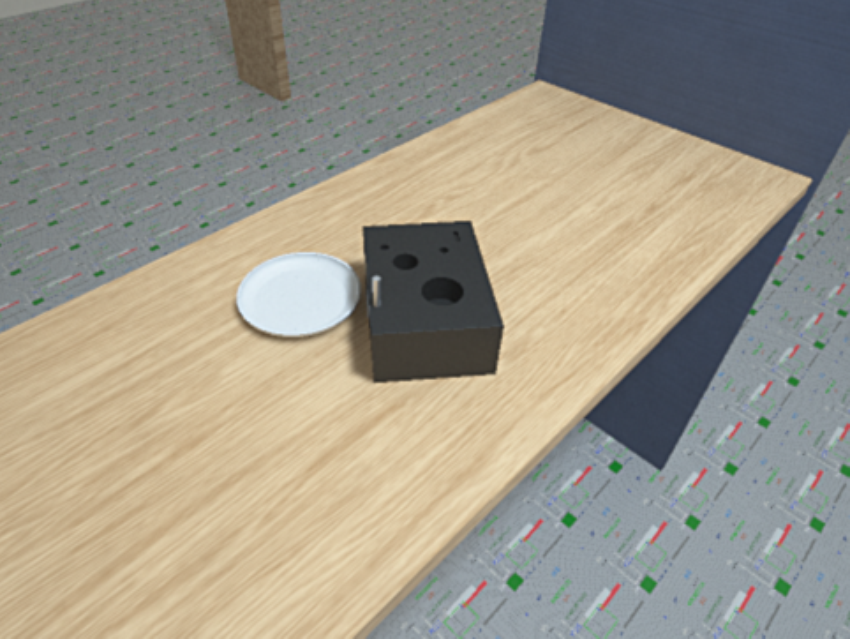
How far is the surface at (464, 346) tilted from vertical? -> 0 degrees.
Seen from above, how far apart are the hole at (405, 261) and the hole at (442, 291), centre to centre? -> 63 millimeters.
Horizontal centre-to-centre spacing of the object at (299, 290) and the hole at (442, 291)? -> 179 millimeters.
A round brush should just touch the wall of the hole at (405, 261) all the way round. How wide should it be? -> 29 millimeters.
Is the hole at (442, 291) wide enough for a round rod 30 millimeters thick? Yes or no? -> Yes.
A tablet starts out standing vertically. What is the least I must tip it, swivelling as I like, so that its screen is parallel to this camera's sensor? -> 44 degrees.
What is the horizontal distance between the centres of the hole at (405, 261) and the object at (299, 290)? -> 129 millimeters.
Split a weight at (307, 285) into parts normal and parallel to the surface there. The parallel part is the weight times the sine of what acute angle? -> 0 degrees.
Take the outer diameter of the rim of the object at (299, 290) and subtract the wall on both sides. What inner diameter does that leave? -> 142 millimeters.
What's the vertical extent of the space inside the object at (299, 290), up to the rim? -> 13 millimeters.
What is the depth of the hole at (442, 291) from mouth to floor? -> 32 millimeters.
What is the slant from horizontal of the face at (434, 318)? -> 0 degrees.
